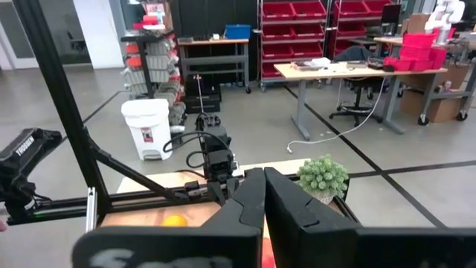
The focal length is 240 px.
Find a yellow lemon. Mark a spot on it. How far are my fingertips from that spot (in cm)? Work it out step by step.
Where the fingertips would meet: at (262, 176), depth ≈ 10.9 cm
Yellow lemon: at (175, 220), depth ≈ 65.1 cm
Ahead = object depth - fingertip depth = 65.1 - 10.9 = 54.2 cm
Right of the fingertips ≈ -18.2 cm
Down from the fingertips ≈ 21.3 cm
Distance = sqrt(ahead^2 + right^2 + down^2) = sqrt(54.2^2 + (-18.2)^2 + 21.3^2) = 61.0 cm
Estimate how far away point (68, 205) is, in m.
0.762
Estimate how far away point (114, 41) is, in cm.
521.1
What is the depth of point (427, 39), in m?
2.441
